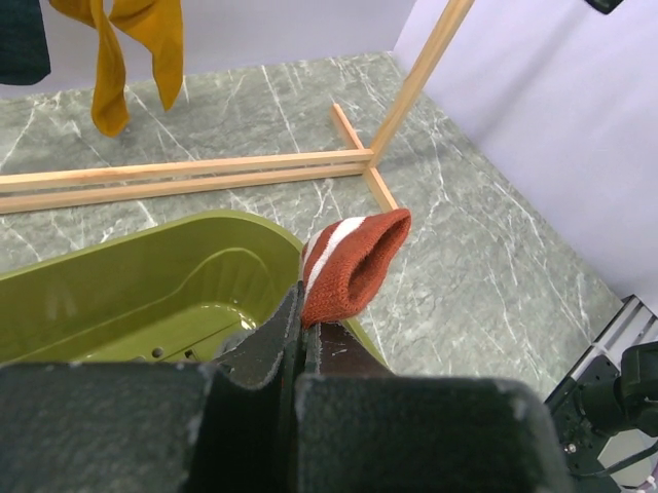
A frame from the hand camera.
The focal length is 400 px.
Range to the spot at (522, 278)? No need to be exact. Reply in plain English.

I'd say 26 inches.

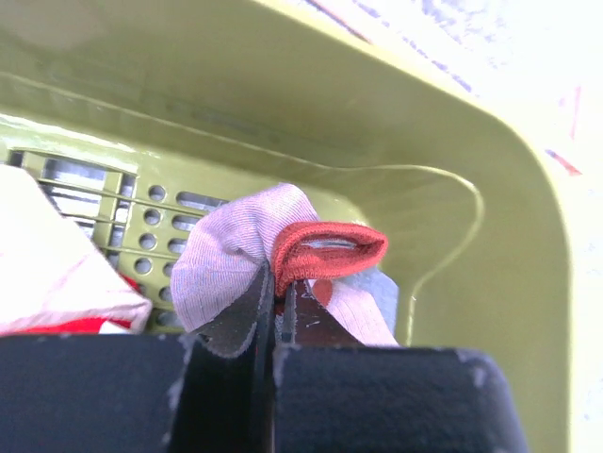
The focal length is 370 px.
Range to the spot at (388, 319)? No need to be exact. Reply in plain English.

I'd say 11 inches.

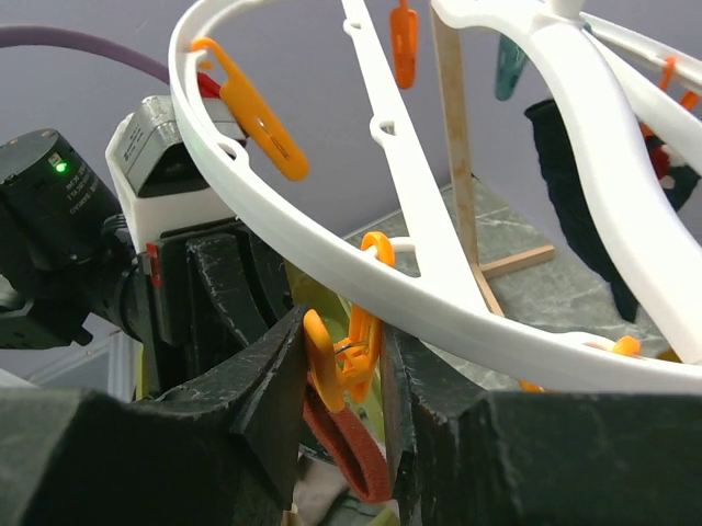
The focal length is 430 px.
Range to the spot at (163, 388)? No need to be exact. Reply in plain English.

I'd say 8 inches.

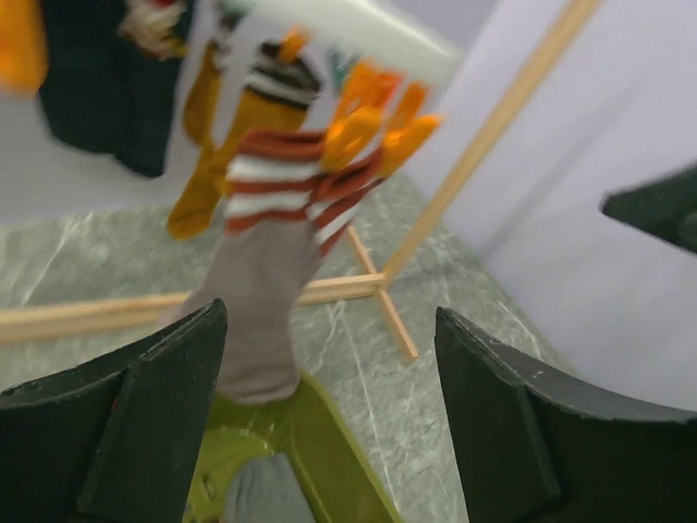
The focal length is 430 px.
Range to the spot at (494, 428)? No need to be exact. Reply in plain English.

I'd say 4 inches.

